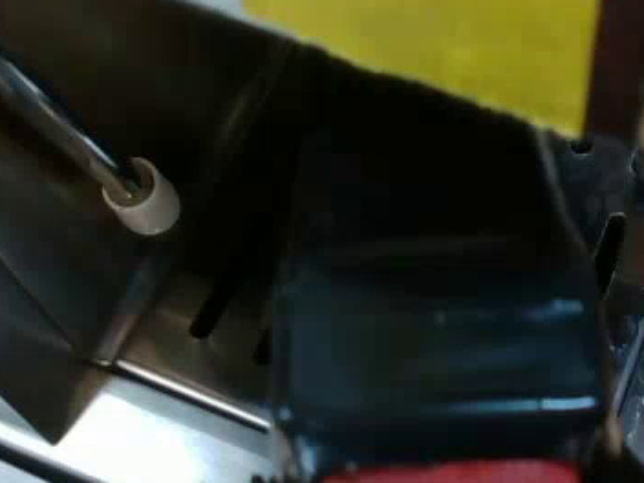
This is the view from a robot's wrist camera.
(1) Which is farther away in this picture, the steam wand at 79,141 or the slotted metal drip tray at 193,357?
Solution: Seen from the camera, of the steam wand at 79,141 and the slotted metal drip tray at 193,357 the further one is the slotted metal drip tray.
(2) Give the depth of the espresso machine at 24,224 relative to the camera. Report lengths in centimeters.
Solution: Seen from the camera, the espresso machine at 24,224 lies at a depth of 21.8cm.
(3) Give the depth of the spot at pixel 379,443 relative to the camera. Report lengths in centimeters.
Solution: The spot at pixel 379,443 is at a depth of 8.9cm.
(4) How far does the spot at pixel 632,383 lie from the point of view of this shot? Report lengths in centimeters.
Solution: The distance between the lens and the spot at pixel 632,383 is 23.7cm.
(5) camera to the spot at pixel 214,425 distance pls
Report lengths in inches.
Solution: The spot at pixel 214,425 is at a depth of 9.7in.
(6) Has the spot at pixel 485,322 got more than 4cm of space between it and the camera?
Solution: yes
